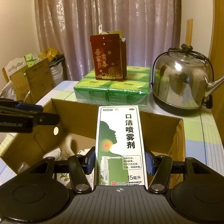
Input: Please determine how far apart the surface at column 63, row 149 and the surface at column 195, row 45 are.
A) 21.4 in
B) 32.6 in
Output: B
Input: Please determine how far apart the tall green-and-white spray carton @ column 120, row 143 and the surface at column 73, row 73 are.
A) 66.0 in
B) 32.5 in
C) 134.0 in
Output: A
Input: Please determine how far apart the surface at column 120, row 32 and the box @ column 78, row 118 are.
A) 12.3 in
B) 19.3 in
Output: A
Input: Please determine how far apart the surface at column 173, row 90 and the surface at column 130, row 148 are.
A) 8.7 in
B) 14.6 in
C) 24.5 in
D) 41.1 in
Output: B
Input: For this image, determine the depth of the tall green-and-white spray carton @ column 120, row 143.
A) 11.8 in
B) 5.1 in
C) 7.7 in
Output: B
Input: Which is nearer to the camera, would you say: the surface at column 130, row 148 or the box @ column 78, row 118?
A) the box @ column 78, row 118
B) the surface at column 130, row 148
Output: B
